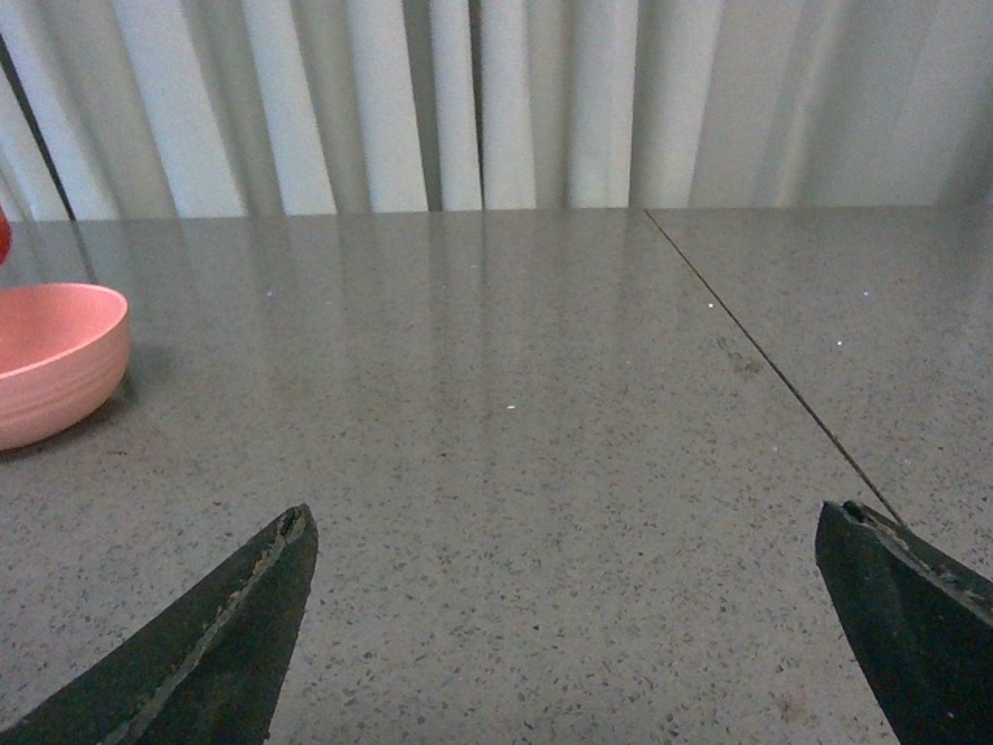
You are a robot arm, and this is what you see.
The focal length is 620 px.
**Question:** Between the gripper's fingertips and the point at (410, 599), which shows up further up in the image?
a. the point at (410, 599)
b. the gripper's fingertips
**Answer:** b

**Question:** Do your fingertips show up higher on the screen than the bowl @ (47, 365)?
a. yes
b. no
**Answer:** b

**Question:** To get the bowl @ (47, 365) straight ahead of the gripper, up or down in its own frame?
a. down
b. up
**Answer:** a

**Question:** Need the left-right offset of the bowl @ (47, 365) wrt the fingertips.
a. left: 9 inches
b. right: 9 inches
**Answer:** a

